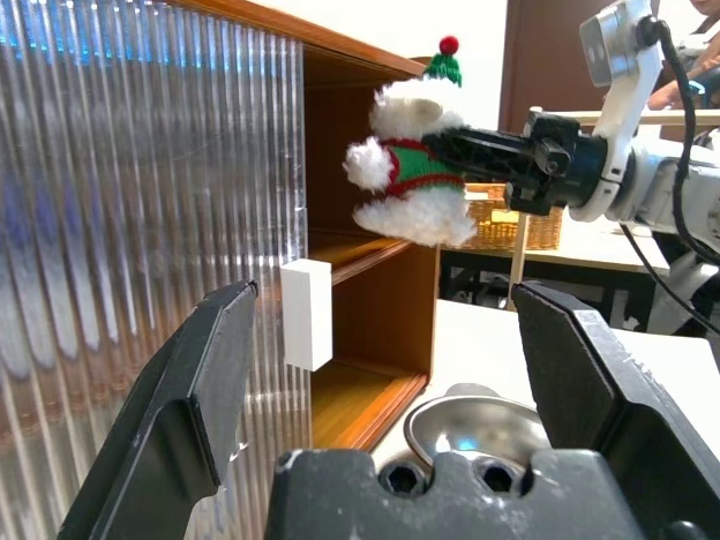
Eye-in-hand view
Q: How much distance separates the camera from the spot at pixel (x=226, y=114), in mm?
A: 211 millimeters
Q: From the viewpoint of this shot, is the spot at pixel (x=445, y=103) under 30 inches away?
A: yes
